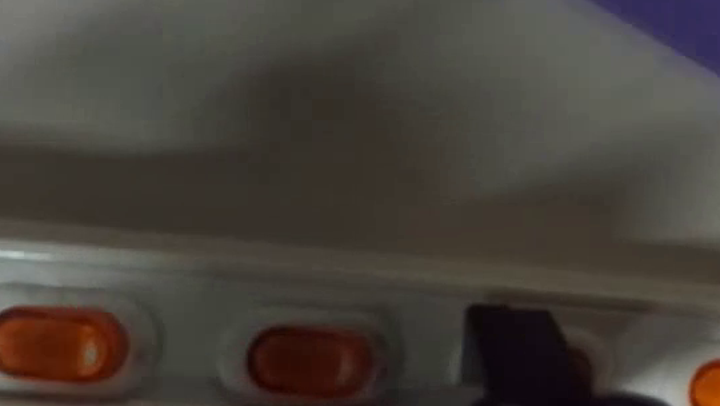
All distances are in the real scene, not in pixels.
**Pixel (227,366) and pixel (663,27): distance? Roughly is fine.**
About 5 inches.

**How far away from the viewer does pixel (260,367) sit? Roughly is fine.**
About 6 inches.

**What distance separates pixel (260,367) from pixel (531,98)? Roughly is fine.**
About 3 inches.

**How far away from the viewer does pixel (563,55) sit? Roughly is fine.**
About 8 inches.

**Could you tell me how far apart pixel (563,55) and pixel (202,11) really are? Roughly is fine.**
About 3 inches.

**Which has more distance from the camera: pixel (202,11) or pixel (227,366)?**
Pixel (202,11).

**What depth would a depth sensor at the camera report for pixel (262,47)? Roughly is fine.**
About 8 inches.

